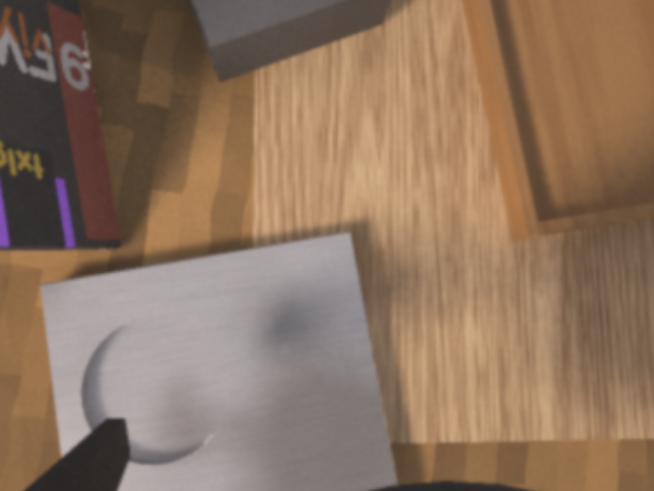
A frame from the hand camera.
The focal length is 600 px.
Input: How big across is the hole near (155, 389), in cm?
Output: 3.8 cm
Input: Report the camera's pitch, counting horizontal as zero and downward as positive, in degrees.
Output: 82°
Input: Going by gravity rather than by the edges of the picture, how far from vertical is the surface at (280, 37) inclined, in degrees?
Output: 0°
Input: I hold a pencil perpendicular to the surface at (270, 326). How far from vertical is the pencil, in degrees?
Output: 0°
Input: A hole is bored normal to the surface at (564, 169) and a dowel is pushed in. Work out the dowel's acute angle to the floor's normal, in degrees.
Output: 0°
